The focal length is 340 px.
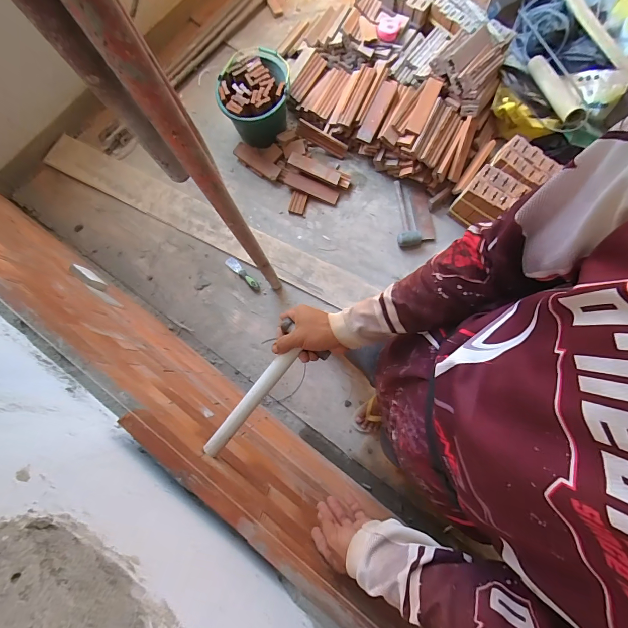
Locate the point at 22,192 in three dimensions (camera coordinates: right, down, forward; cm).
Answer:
(-124.3, -52.0, 144.8)

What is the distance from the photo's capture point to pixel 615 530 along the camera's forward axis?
179mm

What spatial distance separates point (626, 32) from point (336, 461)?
208.1 centimetres

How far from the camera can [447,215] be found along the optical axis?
1.424 metres

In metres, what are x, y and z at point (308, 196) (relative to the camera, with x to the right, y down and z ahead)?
(-0.025, -0.506, 1.457)

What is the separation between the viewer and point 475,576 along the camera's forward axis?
36.4cm

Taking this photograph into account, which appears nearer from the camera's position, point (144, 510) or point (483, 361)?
point (483, 361)

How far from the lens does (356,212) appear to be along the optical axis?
4.791 ft

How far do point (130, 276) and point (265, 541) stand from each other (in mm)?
1260

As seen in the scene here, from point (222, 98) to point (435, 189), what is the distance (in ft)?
3.007

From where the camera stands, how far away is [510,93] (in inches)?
54.45

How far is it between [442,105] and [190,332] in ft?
4.298

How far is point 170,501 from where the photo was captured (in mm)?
421

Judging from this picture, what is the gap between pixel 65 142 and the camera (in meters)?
1.483

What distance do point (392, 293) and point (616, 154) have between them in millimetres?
259

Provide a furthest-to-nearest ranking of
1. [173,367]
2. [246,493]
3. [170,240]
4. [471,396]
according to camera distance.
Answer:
[170,240] > [173,367] > [246,493] > [471,396]

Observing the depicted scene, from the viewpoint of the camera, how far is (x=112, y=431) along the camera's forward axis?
1.558 ft

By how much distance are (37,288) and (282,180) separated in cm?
102.8

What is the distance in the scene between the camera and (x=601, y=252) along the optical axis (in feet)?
0.745

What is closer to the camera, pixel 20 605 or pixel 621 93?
pixel 20 605

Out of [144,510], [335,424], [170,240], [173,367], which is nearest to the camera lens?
[144,510]

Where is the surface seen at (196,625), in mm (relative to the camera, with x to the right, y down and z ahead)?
(-101, 267, 290)

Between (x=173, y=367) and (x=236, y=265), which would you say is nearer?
(x=173, y=367)
